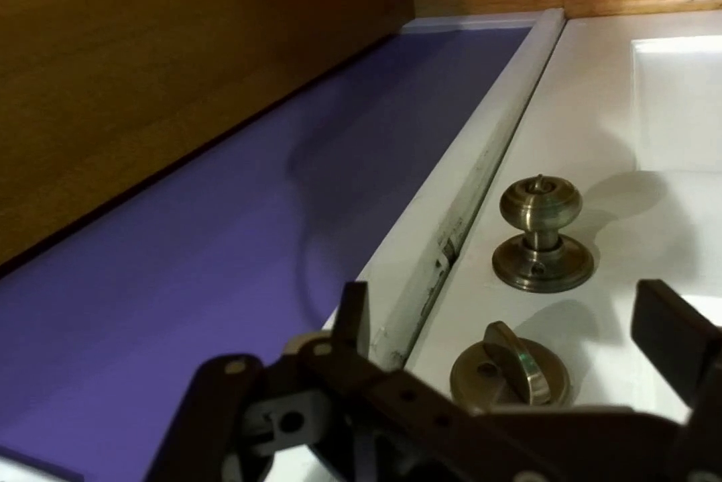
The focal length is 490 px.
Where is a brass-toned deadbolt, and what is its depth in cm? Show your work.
Pixel: (508, 372)
Endpoints: (451, 370), (560, 360)
Size in the image = sqrt((560 - 451)^2 + (370 - 360)^2) = 109 px
True size: about 5.9 cm
Distance from the camera = focal length * true size / size in the image = 490 * 5.9 / 109 = 26.5 cm
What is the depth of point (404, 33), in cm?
118.6
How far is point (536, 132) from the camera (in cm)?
56.8
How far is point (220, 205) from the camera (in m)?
0.501
